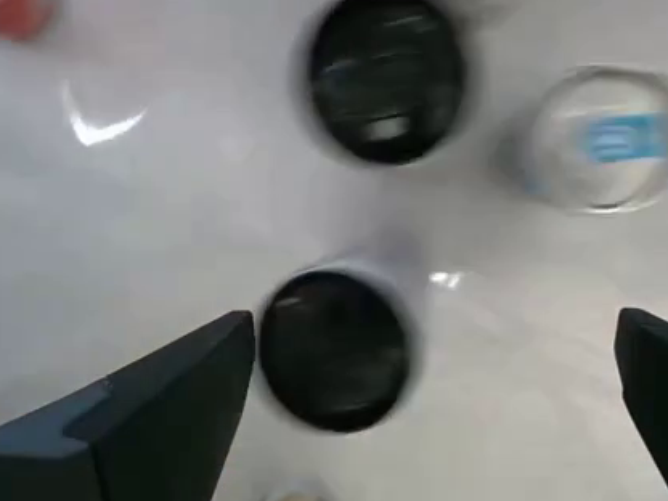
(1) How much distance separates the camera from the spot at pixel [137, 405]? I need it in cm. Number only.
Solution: 7.0
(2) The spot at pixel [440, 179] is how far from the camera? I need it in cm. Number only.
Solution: 30.7
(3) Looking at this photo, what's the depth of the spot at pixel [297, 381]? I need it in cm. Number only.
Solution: 16.9
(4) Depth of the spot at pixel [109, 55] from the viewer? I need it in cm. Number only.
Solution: 34.2
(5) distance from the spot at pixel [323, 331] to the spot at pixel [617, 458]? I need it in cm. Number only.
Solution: 24.6
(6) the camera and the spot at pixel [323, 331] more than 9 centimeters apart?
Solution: Yes.
